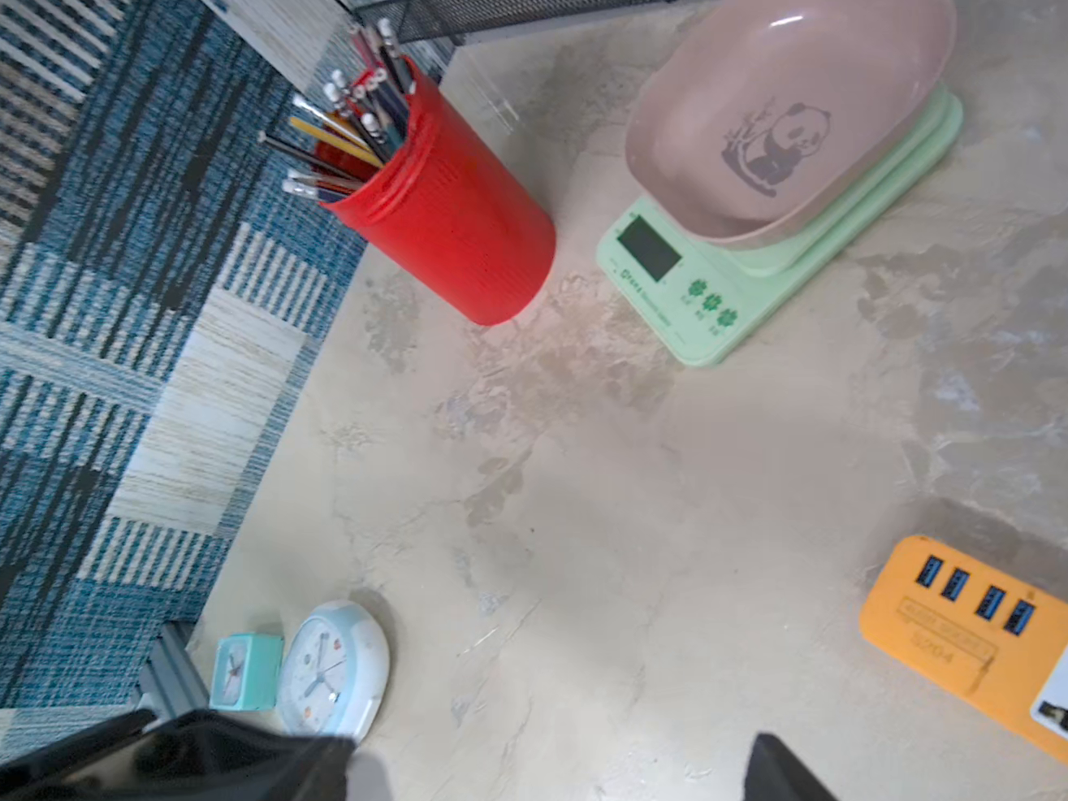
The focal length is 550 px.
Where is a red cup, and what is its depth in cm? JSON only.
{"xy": [443, 209], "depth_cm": 36.5}
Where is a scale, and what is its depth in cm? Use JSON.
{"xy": [703, 293], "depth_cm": 33.6}
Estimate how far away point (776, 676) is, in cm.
28.0
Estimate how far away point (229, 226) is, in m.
0.574
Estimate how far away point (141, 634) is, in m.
0.646
